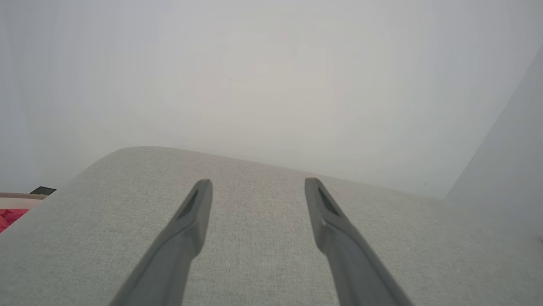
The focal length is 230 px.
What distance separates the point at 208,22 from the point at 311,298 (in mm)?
576

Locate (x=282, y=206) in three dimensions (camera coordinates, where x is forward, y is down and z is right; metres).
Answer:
(0.366, 0.083, 0.017)

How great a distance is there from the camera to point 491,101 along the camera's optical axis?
652mm

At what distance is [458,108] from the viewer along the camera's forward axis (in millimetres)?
663

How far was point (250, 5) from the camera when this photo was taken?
52.1cm

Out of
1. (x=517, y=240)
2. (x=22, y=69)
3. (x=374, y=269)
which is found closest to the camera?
(x=374, y=269)

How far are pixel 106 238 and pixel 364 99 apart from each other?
63.2 cm

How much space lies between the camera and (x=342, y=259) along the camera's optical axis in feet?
0.221

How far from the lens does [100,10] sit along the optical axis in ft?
1.702

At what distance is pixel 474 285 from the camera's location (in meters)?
0.297

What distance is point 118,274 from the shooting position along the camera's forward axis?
226mm

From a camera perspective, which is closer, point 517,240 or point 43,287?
point 43,287

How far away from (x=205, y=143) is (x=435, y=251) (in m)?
0.581

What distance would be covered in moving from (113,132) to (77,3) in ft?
1.108

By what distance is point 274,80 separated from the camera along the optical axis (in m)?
0.608

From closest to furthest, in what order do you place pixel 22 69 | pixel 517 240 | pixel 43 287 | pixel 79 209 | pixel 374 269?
pixel 374 269
pixel 43 287
pixel 79 209
pixel 517 240
pixel 22 69

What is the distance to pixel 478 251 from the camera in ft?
1.165

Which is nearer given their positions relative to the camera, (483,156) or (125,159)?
(125,159)

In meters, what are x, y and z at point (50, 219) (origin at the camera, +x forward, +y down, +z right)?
(0.270, 0.082, -0.270)

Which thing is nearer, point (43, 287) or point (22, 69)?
point (43, 287)

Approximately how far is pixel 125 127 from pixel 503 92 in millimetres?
1076

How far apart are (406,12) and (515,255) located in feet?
1.726

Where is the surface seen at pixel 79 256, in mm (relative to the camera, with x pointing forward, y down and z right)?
(235, 109, -201)
